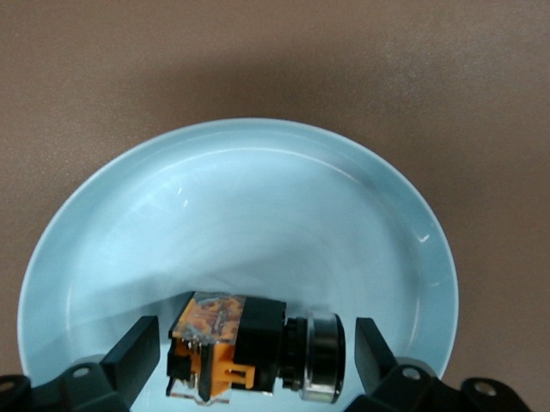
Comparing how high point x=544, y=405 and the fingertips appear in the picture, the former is lower.
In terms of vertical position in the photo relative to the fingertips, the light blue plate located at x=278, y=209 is further up.
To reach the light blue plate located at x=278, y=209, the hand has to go right.
